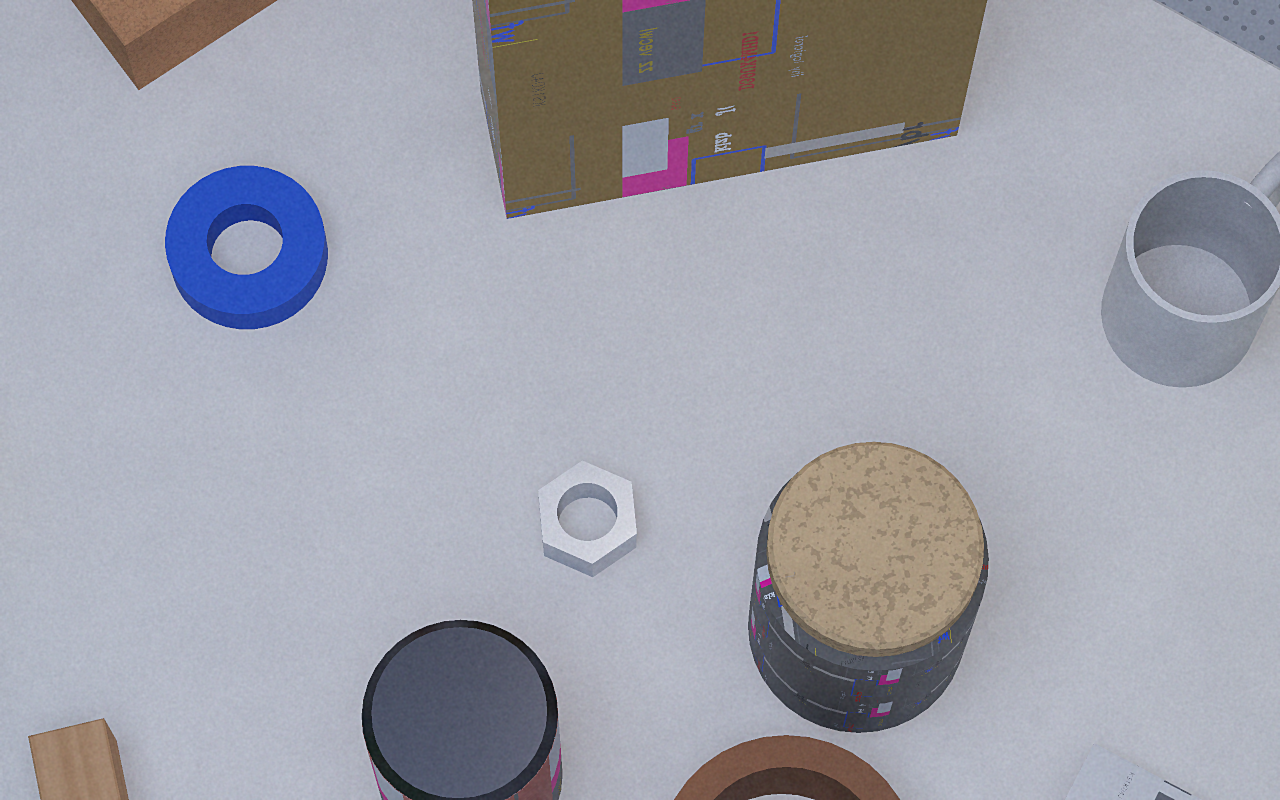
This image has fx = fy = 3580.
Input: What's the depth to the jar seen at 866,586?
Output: Approx. 1.35 meters
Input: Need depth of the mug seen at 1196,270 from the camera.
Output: Approx. 1.52 meters
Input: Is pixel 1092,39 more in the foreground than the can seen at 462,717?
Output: Nope
